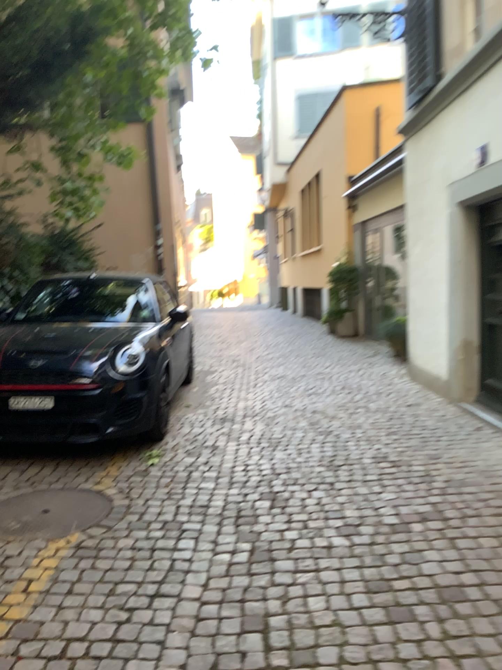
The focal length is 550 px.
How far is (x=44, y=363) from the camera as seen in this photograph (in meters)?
4.21

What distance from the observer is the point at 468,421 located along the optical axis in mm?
4574

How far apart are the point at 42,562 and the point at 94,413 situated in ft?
5.27

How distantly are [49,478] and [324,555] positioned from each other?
1.97m

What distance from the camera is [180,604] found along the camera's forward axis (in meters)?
2.27

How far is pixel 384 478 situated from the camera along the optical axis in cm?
345

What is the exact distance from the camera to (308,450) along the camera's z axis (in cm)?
411

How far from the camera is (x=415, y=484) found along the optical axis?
10.9 feet

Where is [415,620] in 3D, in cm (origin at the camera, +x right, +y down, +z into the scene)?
(62, 109, 207)

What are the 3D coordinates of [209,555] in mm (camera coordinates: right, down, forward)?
(-194, 1084, 2645)

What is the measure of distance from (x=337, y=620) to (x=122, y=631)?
2.68 ft

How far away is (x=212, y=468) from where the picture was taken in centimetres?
383

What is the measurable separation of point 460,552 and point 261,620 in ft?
3.25

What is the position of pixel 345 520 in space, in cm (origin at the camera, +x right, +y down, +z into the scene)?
(50, 102, 291)

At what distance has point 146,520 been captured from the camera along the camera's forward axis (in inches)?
118

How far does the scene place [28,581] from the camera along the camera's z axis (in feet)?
7.94
